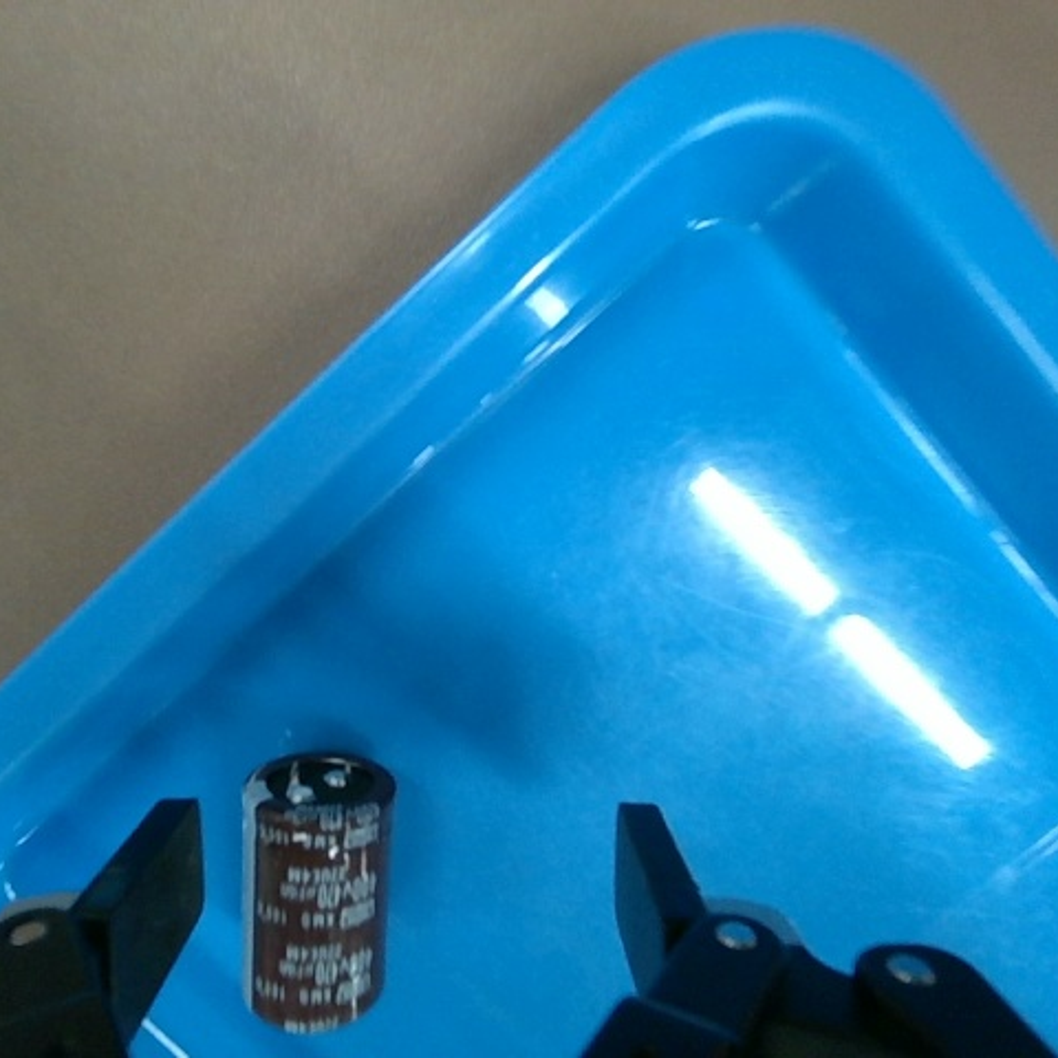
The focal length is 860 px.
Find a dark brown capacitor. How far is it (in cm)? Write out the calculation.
Position in the image: (318, 887)
Edges: (245, 892), (386, 892)
Size in the image = 386 − 245 = 141 px
Actual size ≈ 2.6 cm
Distance = focal length × actual size / size in the image = 860 × 2.6 / 141 = 15.9 cm
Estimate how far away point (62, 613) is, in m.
0.18
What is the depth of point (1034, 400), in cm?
14.6
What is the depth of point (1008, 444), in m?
0.16
